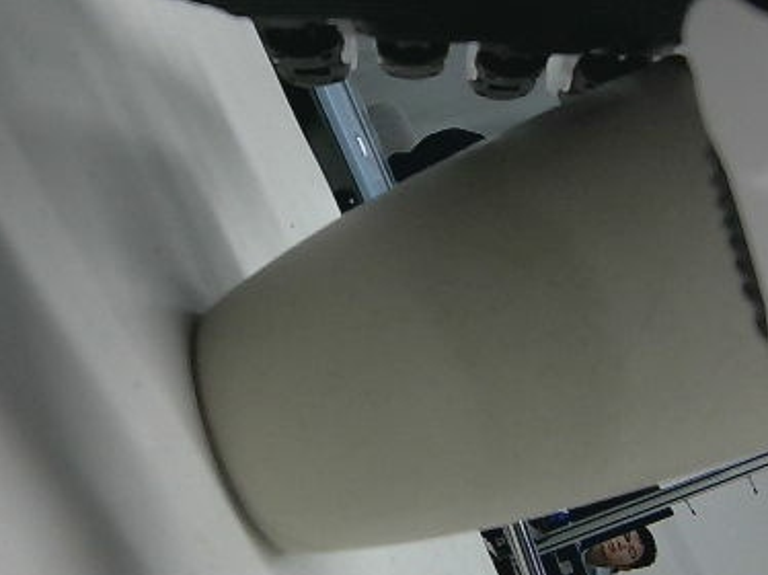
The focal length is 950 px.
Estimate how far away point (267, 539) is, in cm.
18.3
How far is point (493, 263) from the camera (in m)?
0.142
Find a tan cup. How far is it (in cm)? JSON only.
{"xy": [514, 339], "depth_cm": 14.2}
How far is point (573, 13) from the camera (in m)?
0.091
